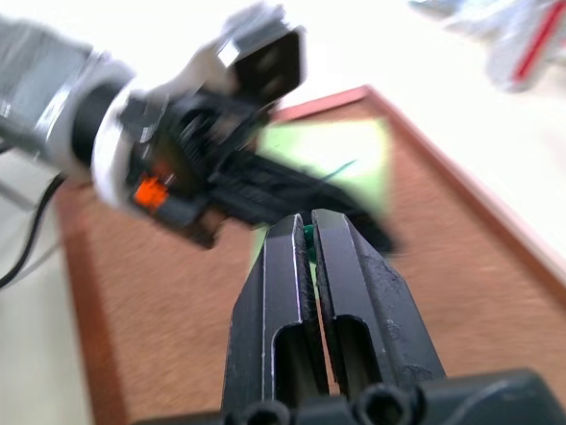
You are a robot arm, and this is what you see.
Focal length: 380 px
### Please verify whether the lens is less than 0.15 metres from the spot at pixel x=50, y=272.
no

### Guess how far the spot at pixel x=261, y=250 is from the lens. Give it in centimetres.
about 8.3 centimetres

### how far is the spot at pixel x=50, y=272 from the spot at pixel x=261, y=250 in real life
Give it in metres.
about 0.228 metres

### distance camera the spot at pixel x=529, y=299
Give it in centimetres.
about 25.8 centimetres

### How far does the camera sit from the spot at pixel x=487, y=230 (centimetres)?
about 29.4 centimetres

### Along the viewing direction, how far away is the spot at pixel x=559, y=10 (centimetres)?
about 32.2 centimetres

